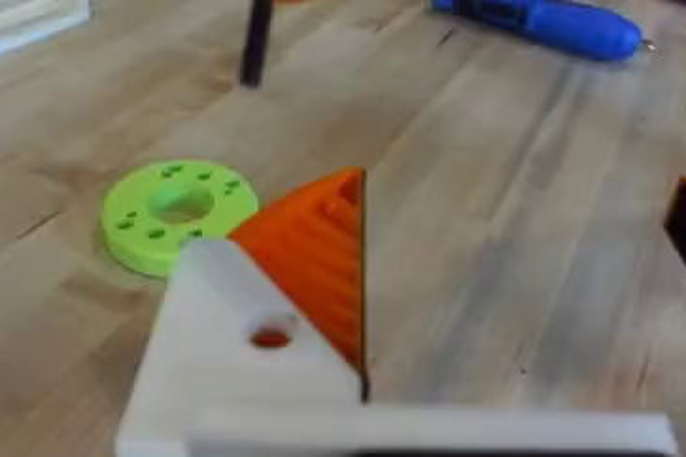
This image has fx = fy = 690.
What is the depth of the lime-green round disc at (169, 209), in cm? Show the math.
True size ≈ 8.6 cm
Opposite edges: (110, 250), (229, 169)
Apparent size = sqrt((229 - 110)^2 + (250 - 169)^2) = 144 px
Distance from the camera = focal length * true size / apparent size = 690 * 8.6 / 144 = 41.2 cm
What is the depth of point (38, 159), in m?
0.453
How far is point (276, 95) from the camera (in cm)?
54.7
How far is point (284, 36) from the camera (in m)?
0.632
